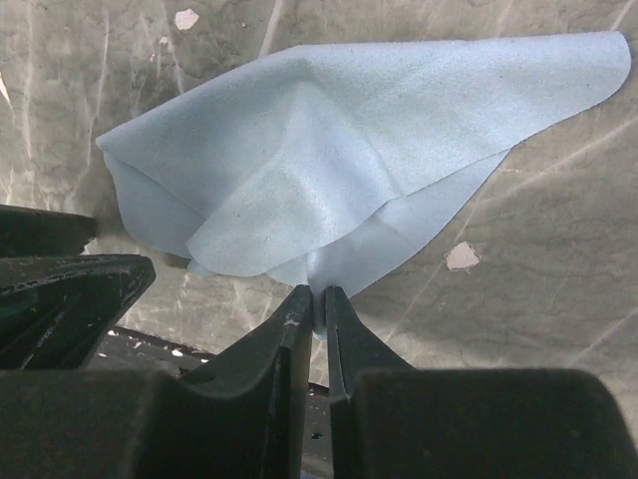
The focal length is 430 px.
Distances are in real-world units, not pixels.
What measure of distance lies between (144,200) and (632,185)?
0.493 ft

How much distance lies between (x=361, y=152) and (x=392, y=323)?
0.203 ft

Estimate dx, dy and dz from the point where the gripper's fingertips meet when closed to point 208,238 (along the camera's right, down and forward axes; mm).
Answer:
(-38, -19, 2)

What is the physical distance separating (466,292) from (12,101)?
178 mm

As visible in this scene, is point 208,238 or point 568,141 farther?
point 208,238

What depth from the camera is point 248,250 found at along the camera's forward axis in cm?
15.0

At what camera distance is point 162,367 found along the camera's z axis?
211 mm

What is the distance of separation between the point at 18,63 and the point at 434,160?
149 mm

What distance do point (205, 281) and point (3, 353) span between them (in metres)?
0.070

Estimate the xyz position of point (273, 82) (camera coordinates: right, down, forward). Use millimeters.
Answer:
(-13, -43, 120)

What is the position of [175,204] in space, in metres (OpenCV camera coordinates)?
(-0.050, -0.012, 0.154)

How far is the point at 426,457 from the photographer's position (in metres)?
0.029

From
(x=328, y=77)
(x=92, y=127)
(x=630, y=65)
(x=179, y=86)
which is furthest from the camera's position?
(x=92, y=127)

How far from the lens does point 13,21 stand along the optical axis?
0.483 ft

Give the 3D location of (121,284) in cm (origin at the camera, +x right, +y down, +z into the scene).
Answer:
(-6.9, 1.6, 15.2)

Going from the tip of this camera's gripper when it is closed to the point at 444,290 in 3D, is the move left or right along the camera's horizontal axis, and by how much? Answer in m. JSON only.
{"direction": "right", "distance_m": 0.040}

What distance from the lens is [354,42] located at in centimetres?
11.1

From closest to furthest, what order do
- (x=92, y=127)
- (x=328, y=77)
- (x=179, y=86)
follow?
(x=328, y=77) < (x=179, y=86) < (x=92, y=127)

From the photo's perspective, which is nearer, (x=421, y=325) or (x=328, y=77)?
(x=328, y=77)

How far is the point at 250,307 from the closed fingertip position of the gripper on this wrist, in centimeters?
3.6

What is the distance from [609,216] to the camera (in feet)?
0.354

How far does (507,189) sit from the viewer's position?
114 millimetres

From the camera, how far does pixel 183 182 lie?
0.145 meters

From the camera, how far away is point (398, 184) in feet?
0.407

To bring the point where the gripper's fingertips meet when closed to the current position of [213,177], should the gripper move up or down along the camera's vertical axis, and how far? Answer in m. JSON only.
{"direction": "up", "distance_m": 0.038}

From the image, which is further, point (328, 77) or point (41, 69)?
point (41, 69)

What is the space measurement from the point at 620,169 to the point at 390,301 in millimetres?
76
